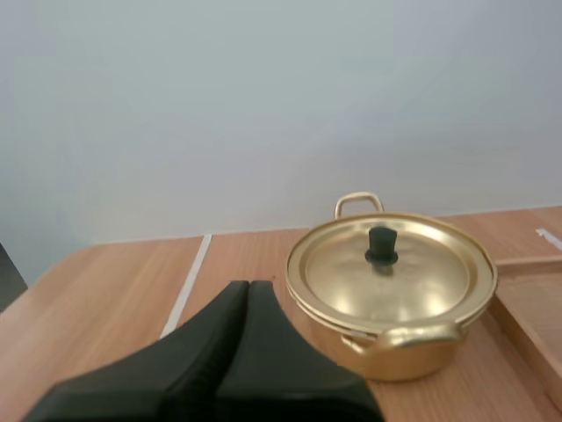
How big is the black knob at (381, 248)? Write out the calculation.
Actual span ~ 3.2 cm
Edge pixels: (381, 225), (381, 264)
Span in pixels = 264 - 225 = 39 px
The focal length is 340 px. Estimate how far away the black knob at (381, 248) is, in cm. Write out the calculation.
Depth = focal length * actual span / span in pixels = 340 * 3.2 / 39 = 27.9 cm
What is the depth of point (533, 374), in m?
0.261
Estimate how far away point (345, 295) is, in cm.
26.2
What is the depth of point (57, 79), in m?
0.420
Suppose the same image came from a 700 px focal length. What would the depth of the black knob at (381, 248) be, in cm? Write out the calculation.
Depth = focal length * actual span / span in pixels = 700 * 3.2 / 39 = 57.4 cm
